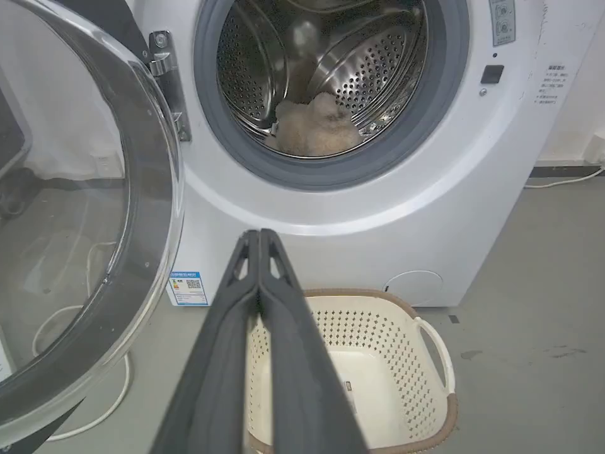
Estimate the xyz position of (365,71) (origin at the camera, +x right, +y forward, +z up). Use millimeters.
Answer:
(145, 724, 362)

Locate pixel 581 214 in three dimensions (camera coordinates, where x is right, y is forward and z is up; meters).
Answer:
(0.833, 0.986, 0.039)

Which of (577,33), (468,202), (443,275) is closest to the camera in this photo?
(577,33)

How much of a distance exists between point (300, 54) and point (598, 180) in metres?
1.130

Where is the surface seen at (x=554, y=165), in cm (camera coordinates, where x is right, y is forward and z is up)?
(84.1, 109.9, 20.7)

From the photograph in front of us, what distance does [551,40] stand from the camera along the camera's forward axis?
0.362 m

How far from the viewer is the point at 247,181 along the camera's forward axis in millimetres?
482

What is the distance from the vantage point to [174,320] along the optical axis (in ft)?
2.160

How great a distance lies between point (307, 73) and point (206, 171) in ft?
1.388

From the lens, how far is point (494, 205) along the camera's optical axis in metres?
0.512

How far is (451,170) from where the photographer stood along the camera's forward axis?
485 millimetres

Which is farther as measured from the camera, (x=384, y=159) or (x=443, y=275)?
(x=443, y=275)

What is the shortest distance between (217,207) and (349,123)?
29.1 cm

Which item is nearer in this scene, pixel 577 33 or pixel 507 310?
pixel 577 33

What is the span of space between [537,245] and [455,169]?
1.889ft

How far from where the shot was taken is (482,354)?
637 mm

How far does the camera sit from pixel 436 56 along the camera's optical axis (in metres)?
0.398

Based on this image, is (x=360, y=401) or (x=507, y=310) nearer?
(x=360, y=401)

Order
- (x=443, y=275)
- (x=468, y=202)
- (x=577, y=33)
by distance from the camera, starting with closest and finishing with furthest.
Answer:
1. (x=577, y=33)
2. (x=468, y=202)
3. (x=443, y=275)

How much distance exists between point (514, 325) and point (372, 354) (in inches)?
12.68

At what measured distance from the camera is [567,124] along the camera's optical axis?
1027mm

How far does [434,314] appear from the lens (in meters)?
0.703

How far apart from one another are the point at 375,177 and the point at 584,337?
57.7 centimetres
